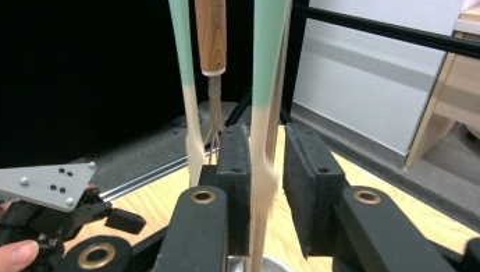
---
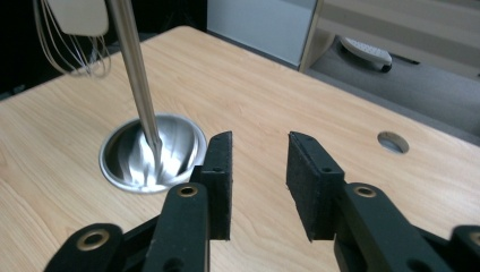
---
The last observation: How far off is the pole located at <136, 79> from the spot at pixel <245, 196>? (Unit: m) around 0.19 m
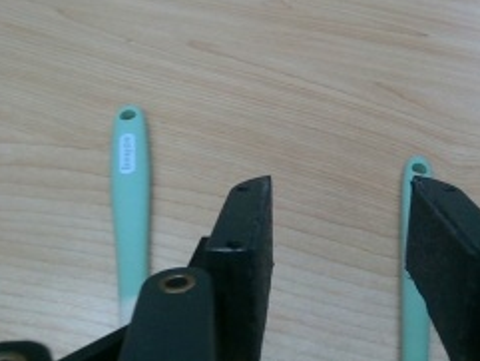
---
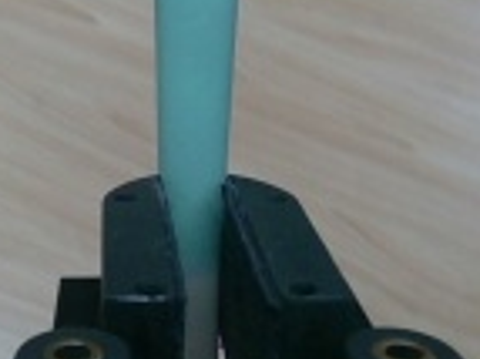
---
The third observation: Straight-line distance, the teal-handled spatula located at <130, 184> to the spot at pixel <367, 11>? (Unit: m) around 0.20 m
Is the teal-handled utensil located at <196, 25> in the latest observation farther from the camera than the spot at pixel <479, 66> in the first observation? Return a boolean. false
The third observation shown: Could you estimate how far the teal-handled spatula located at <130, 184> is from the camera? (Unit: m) around 0.20 m
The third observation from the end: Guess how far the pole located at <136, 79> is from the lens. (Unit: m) around 0.26 m
